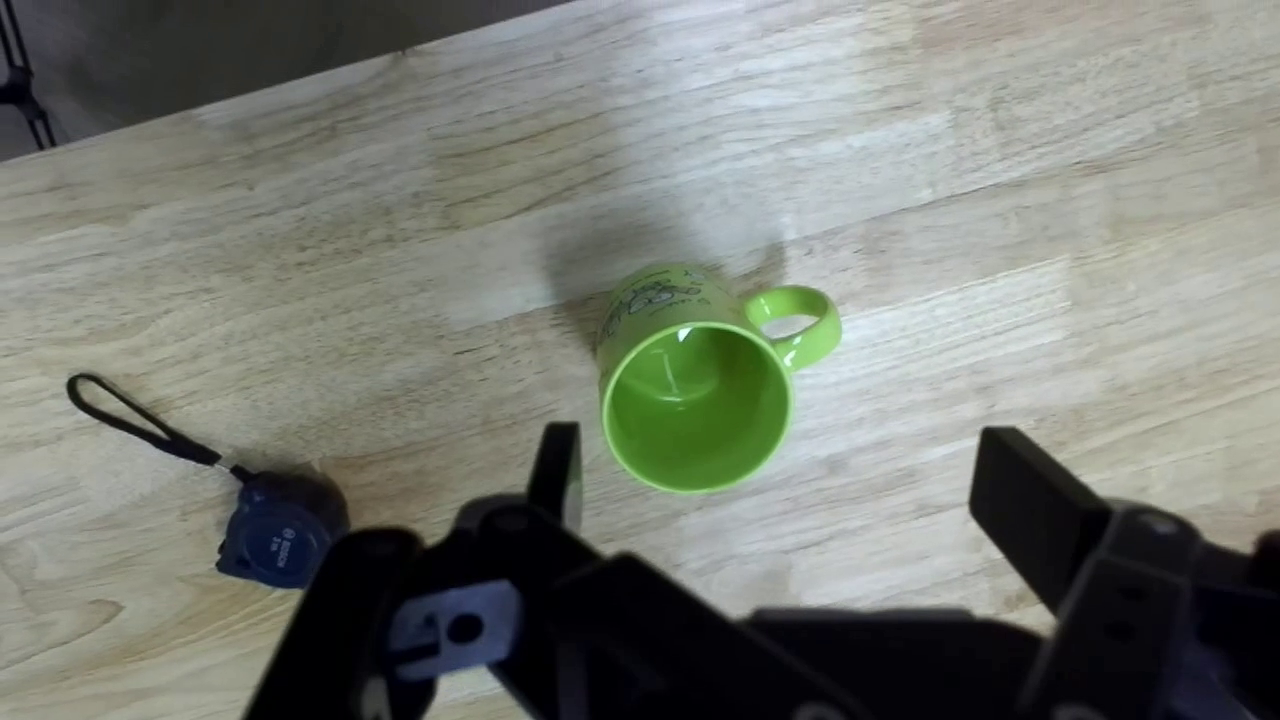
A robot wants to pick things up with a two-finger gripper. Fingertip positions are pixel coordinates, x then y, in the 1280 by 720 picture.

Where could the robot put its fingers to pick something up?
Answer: [[585, 400], [747, 295]]

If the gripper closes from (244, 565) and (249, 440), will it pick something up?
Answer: Yes

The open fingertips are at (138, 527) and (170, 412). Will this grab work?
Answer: No

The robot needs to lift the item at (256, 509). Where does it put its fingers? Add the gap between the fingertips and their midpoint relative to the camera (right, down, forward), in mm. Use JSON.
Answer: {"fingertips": [[213, 556], [250, 444]], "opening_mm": 81, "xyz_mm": [-234, 79, 417]}

